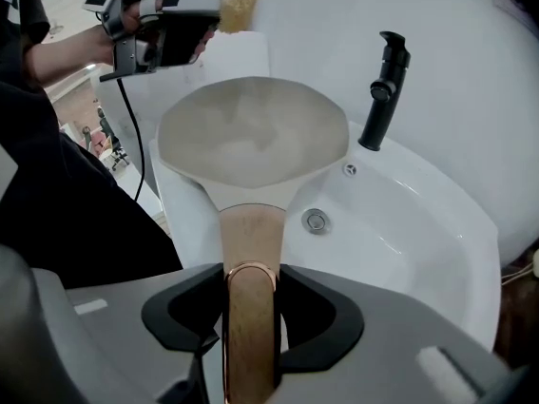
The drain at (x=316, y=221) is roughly 5.1 centimetres across.
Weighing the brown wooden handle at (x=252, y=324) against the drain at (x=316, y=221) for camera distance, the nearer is the brown wooden handle.
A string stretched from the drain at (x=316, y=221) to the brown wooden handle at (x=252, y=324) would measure 20.9 centimetres.
